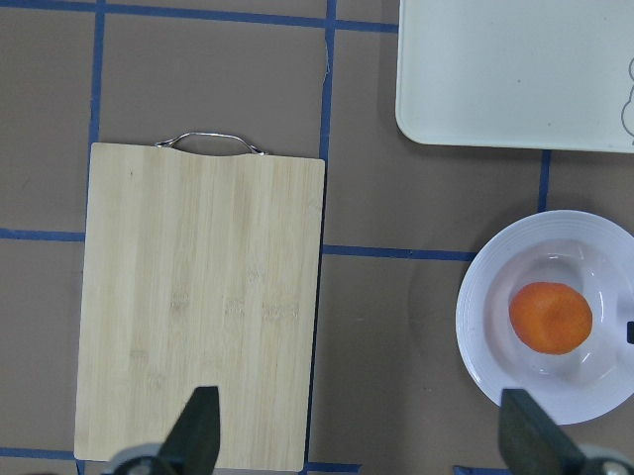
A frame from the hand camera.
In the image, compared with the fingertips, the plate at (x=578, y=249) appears higher.
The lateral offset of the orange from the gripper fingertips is 210 mm to the right.
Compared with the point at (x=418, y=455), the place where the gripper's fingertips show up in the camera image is higher.
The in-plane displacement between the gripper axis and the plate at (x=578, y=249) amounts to 263 mm to the right and 11 mm up.
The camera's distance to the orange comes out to 440 mm.
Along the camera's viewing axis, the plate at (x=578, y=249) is 489 mm out.
